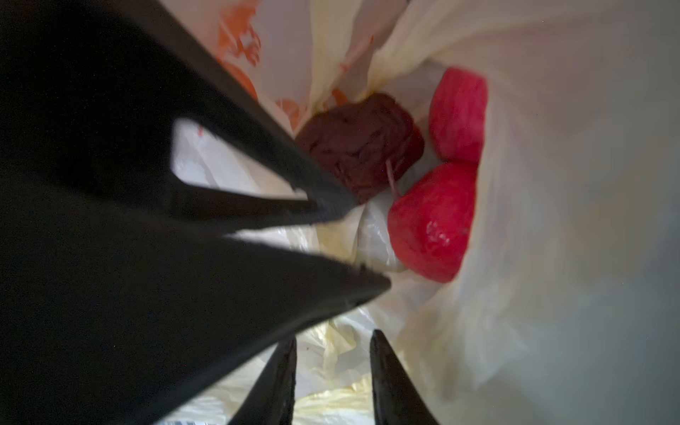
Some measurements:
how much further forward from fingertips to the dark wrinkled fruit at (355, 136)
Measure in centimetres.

8.5 centimetres

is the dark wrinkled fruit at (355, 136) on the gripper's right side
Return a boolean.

true

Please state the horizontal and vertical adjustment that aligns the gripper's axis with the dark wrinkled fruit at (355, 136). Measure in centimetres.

1.2 centimetres to the right / 6.0 centimetres up

